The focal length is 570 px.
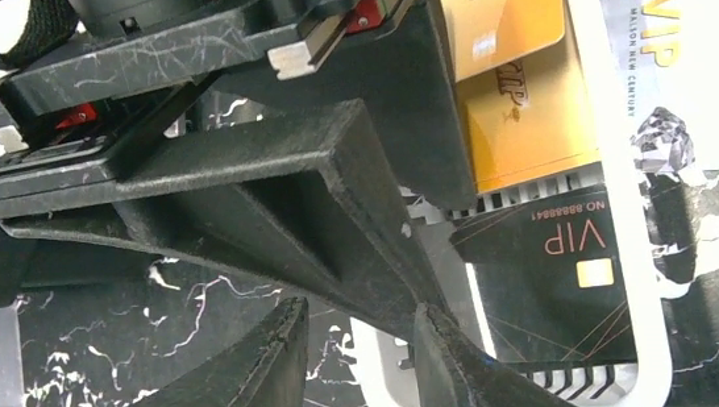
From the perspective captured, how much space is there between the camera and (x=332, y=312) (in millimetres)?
274

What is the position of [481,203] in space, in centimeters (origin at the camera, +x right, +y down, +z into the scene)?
(4.5, 0.0, 21.1)

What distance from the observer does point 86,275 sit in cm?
33.0

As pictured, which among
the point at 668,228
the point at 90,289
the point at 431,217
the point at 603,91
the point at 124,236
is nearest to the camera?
the point at 124,236

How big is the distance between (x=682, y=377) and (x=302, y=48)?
161mm

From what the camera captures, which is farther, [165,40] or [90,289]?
[90,289]

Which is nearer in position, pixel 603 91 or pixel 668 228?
pixel 603 91

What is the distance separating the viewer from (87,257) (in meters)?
0.323

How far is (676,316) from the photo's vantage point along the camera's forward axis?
0.184m

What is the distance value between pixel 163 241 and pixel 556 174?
12.8 centimetres

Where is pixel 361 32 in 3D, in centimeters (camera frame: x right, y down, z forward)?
(0.1, -4.3, 14.6)

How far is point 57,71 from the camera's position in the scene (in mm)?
135

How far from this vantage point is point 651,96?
19.7 centimetres

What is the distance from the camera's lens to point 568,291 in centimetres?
18.8

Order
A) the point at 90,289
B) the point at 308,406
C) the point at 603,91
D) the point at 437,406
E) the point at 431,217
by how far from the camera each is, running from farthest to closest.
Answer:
the point at 90,289 > the point at 308,406 > the point at 431,217 > the point at 603,91 > the point at 437,406

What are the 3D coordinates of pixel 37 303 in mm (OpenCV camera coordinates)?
(-267, 83, 469)

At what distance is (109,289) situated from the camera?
401 mm

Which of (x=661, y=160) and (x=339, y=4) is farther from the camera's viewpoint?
(x=661, y=160)

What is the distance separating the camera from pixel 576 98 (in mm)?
193

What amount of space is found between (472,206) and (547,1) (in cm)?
7.1

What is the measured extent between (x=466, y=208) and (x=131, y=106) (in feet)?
0.383

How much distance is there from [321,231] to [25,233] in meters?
0.078

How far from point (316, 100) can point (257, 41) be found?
0.082 meters
